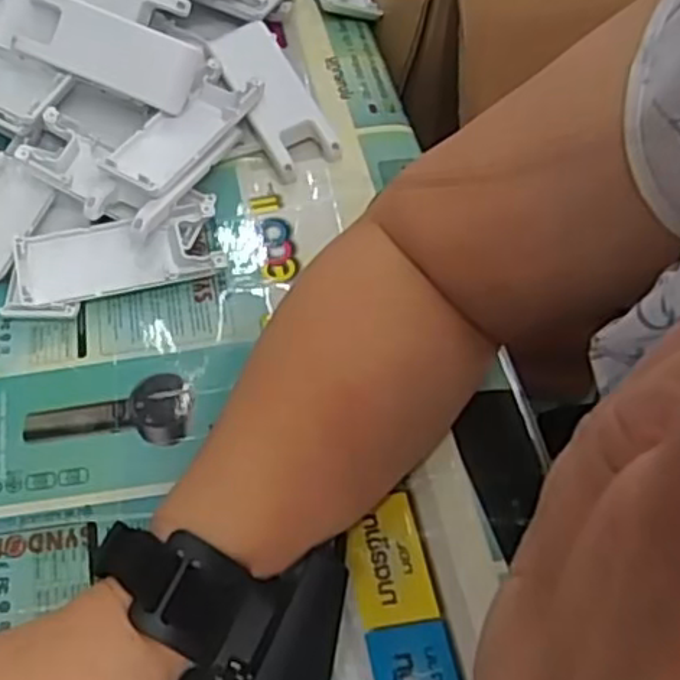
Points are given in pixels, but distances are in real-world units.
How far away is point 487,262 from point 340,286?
2.27 inches

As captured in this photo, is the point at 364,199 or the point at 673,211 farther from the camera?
the point at 364,199

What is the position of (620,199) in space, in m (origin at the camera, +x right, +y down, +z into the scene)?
(0.089, -0.047, 0.279)

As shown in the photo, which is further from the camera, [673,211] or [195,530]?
[195,530]

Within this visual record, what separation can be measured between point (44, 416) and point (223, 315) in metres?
0.100

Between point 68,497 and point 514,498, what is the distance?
19.5 cm

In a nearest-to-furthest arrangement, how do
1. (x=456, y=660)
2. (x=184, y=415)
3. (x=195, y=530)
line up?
(x=195, y=530), (x=456, y=660), (x=184, y=415)

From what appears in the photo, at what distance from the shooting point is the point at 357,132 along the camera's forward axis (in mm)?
466

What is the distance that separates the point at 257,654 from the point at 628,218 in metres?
0.200

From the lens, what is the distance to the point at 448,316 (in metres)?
0.349

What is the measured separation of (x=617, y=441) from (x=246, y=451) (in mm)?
229

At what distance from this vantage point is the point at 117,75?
1.371ft

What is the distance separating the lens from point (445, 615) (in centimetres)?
35.1

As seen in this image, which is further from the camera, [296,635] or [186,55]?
[186,55]

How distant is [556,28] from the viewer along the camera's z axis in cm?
44.6

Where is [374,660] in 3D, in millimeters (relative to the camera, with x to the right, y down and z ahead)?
(11, 125, 343)

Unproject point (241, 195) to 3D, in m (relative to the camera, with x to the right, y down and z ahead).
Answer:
(-0.055, -0.081, 0.445)

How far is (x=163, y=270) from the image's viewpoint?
40.5 cm

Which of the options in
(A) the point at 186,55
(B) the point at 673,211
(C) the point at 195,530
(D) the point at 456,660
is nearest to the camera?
(B) the point at 673,211

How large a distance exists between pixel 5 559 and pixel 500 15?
369 millimetres

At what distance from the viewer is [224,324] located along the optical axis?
40.3 cm

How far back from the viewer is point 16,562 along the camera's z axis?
0.347 metres

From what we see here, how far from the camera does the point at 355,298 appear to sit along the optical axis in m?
0.329
